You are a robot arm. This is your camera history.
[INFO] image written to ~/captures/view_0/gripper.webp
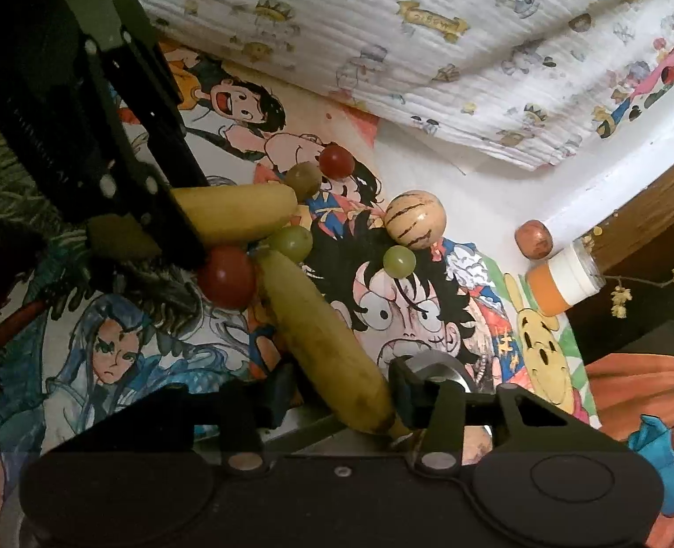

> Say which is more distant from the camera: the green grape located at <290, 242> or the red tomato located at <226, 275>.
The green grape.
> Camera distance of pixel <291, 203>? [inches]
~7.6 inches.
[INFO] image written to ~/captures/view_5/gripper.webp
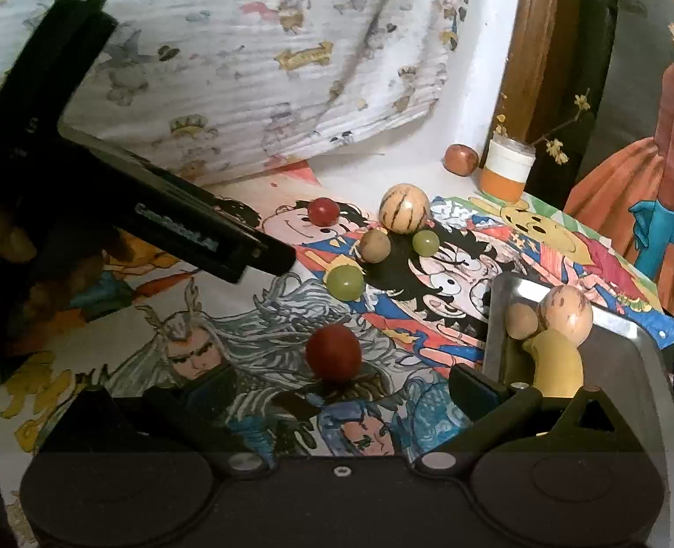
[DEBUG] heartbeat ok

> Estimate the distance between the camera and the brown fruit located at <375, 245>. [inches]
~10.6 inches.
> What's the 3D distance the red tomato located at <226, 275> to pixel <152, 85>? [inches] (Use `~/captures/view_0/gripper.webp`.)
~4.2 inches.
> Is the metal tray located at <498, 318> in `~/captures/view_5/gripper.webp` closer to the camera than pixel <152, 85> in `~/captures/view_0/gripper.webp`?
No.
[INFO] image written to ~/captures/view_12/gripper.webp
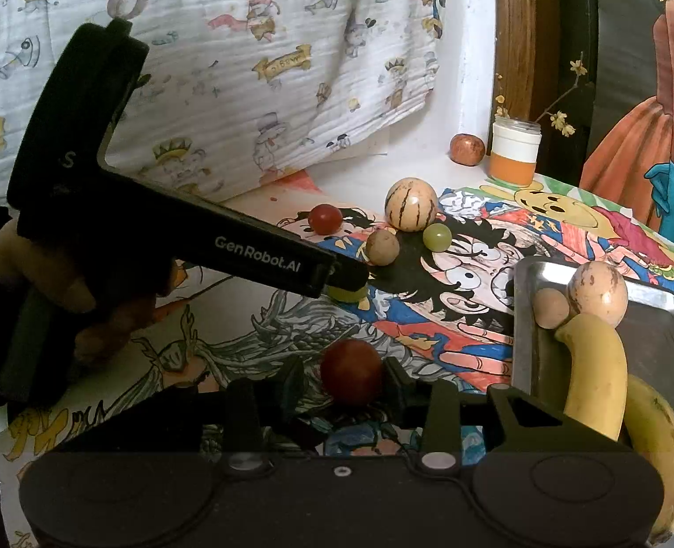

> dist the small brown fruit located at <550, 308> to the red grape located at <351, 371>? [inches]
~5.9 inches.
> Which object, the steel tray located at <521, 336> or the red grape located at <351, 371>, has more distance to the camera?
The steel tray.
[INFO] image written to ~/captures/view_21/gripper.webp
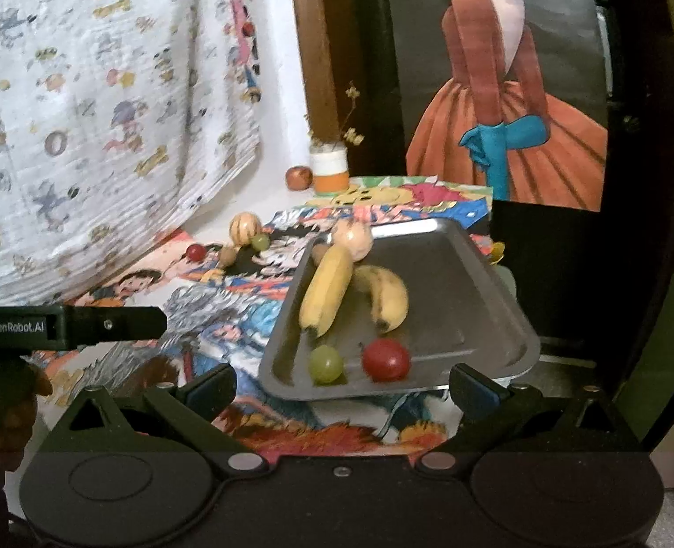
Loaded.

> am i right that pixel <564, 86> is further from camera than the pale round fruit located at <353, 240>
Yes.
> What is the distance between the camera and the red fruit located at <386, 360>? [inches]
~8.1 inches.
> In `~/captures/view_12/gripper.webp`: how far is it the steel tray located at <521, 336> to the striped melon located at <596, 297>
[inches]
~2.4 inches.
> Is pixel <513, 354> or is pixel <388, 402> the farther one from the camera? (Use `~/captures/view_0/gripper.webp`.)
Pixel <513, 354>.
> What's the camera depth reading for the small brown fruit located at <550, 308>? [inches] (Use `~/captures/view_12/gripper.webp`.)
~7.4 inches.
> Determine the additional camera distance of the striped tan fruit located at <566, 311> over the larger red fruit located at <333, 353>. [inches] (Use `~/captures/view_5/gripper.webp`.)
~1.3 inches.
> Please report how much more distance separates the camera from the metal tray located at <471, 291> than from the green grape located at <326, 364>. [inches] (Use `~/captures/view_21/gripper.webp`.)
~3.0 inches.
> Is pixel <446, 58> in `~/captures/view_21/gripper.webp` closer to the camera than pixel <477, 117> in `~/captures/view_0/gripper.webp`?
No.
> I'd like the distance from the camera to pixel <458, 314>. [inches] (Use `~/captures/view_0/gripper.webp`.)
~11.4 inches.
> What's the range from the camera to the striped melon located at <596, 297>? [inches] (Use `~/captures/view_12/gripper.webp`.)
~6.4 inches.
